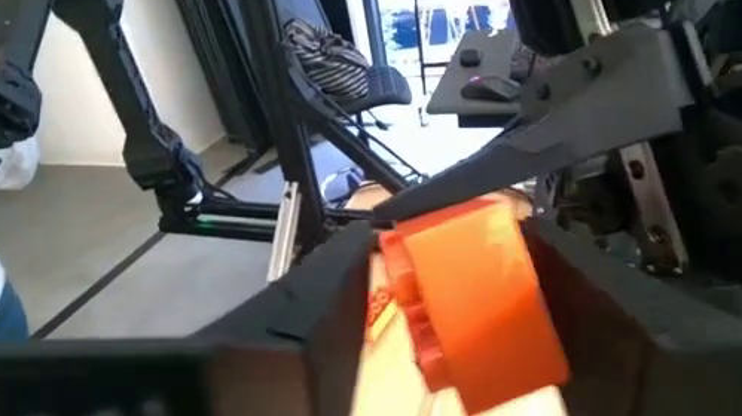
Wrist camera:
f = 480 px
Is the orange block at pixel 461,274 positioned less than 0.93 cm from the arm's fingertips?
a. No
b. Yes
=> a
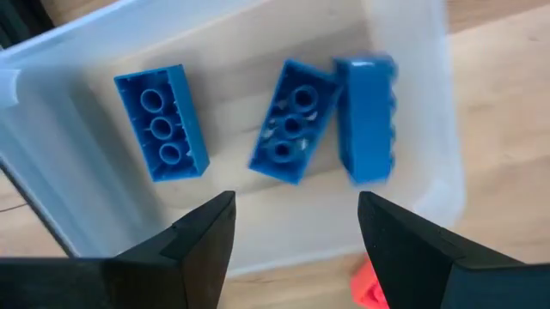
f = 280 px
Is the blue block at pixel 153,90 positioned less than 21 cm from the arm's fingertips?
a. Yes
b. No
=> a
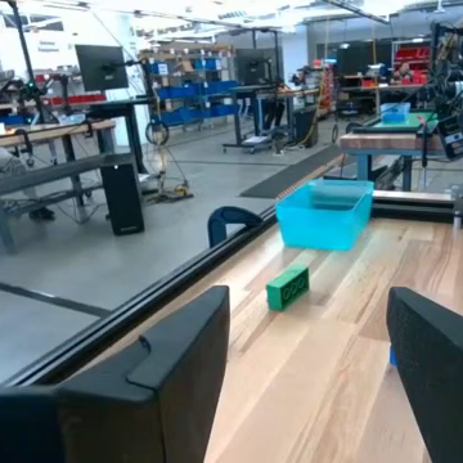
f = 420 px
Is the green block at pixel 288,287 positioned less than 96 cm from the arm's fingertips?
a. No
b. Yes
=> b
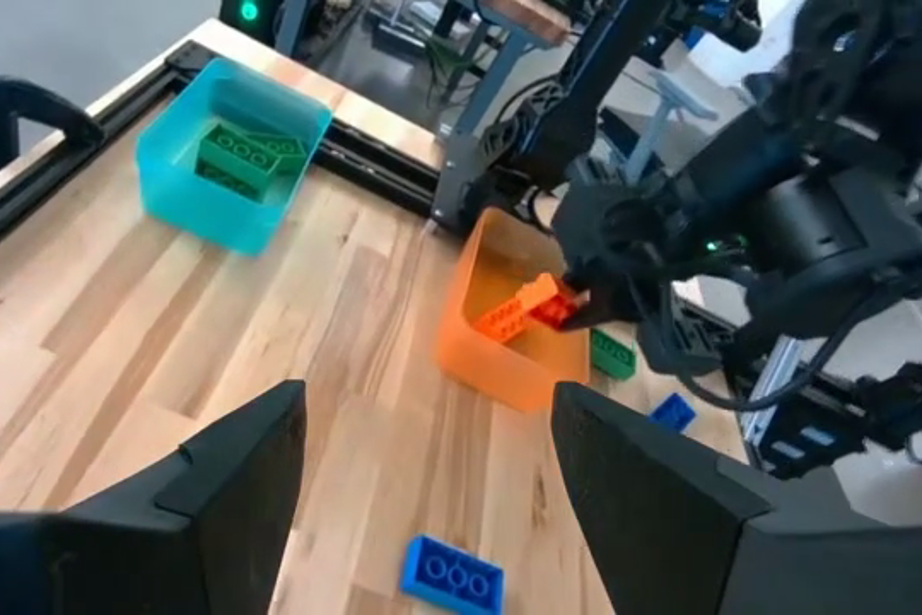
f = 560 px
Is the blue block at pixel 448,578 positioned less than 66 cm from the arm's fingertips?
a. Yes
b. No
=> a
